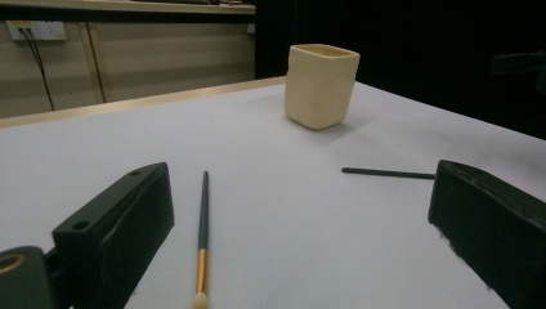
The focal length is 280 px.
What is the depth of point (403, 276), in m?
0.213
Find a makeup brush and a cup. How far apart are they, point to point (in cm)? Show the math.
Makeup brush: pixel (201, 274), depth ≈ 18.8 cm
Cup: pixel (323, 65), depth ≈ 36.8 cm
Gap in the image plane ≈ 23.1 cm
Depth gap = 36.8 - 18.8 = 18.0 cm
Straight-line distance = √(gap in the image plane² + depth gap²) = √(23.1² + 18.0²) = 29.3 cm
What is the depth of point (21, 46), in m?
1.081
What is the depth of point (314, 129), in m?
0.419
